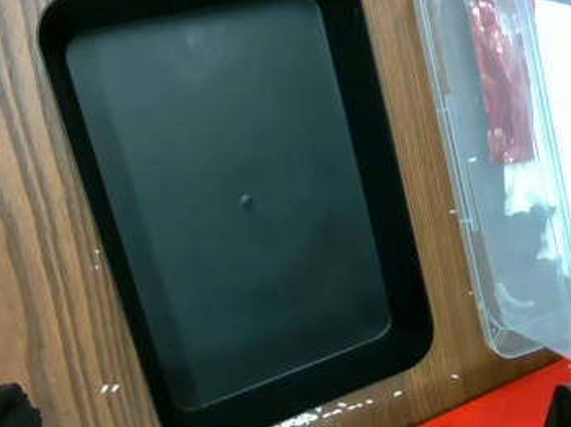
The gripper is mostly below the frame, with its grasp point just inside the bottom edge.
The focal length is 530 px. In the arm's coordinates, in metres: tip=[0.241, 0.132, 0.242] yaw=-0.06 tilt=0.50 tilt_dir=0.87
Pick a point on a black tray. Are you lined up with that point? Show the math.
Black tray: at (210, 66)
Spot straight below the gripper: (164, 254)
Gap right in the image ≈ 0.029 m
Gap up in the image ≈ 0.120 m
Image right, in the arm's axes = (cos(yaw), sin(yaw)) = (cos(-0.06), sin(-0.06)) = (0.998, -0.060)
Image up, in the arm's axes = (-sin(yaw), cos(yaw)) = (0.060, 0.998)
Move = gap right · image right + gap up · image up = 0.029 · (0.998, -0.060) + 0.120 · (0.060, 0.998) = (0.036, 0.118) m
New position = tip + move = (0.241, 0.132) + (0.036, 0.118) = (0.277, 0.250) m
Distance to move = √(0.036² + 0.118²) = 0.123 m
Lined up (within 0.02 m)? 0.123 ≥ 0.02, so no
